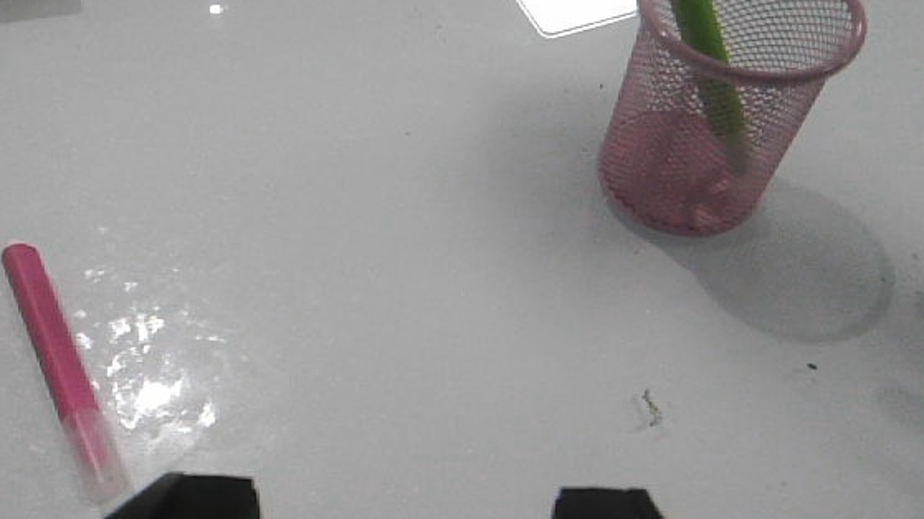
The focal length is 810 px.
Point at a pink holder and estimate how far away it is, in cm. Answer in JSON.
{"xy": [703, 128], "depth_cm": 33.3}
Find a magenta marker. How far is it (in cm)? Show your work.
Location: (83, 422)
Opposite edges: (44, 378), (81, 364)
Apparent span = √((81 − 44)² + (378 − 364)²) = 40 px
Real span ≈ 1.6 cm
Depth = focal length × real span / apparent span = 810 × 1.6 / 40 = 32.4 cm
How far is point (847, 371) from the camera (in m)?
0.352
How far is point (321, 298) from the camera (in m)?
0.367
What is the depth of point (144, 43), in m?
0.452
